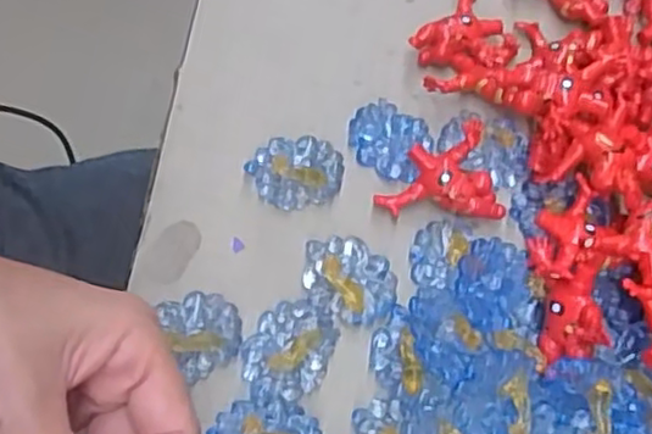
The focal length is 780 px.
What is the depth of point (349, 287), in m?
0.289
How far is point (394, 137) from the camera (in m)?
0.320
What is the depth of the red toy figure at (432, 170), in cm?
30.4
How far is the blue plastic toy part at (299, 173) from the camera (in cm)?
31.5
